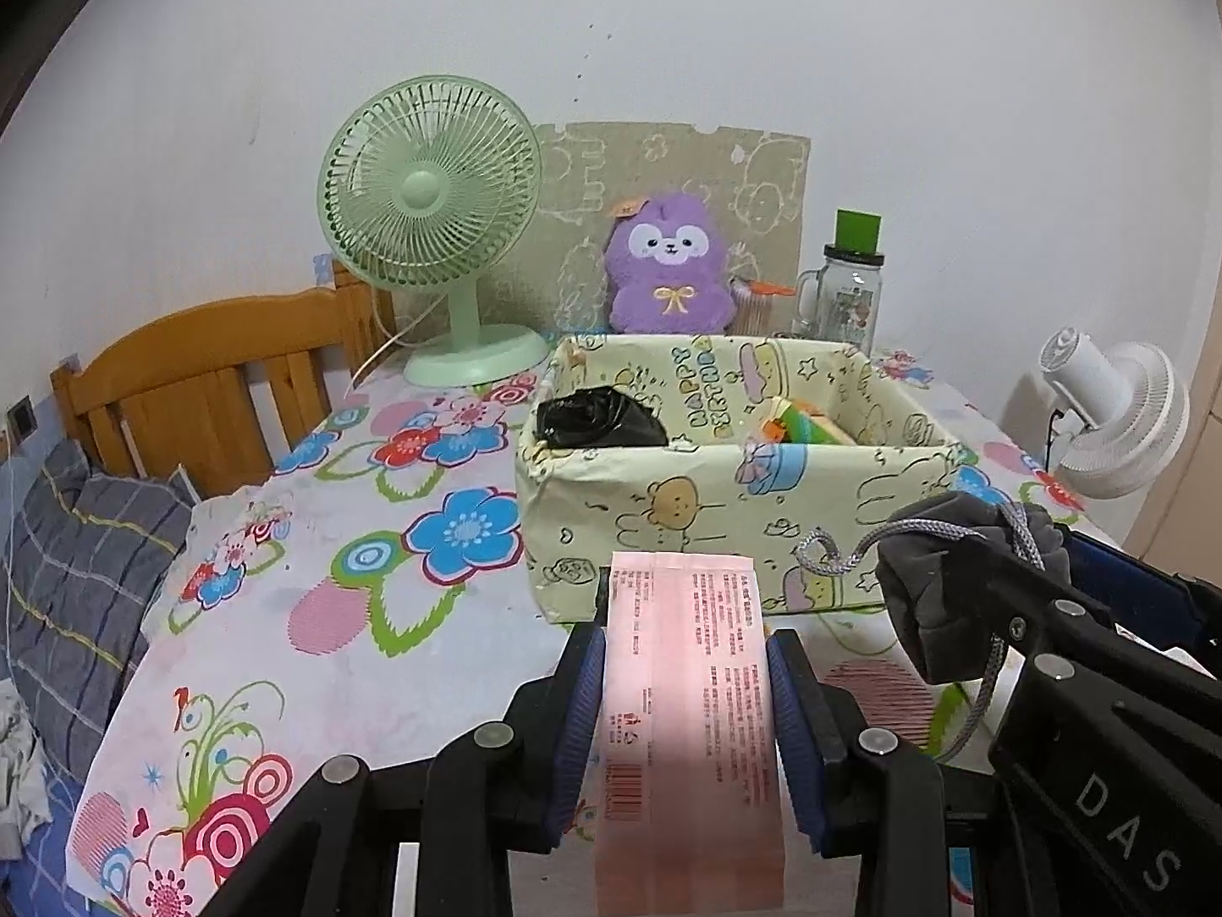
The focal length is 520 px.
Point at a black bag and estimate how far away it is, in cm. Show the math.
Position in the image: (600, 422)
Opposite edges: (535, 419), (654, 415)
Span in the image = √((654 − 535)² + (419 − 415)²) = 119 px
Physical span ≈ 4.9 cm
Distance = focal length × physical span / span in the image = 520 × 4.9 / 119 = 21.4 cm
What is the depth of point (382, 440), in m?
0.404
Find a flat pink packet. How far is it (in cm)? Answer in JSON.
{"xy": [689, 726], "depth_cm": 10.7}
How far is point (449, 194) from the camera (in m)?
0.362
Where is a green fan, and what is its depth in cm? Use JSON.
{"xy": [431, 201], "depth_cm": 35.7}
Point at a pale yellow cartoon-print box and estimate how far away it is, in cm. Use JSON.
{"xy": [676, 523], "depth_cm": 21.0}
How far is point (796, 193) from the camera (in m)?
0.592
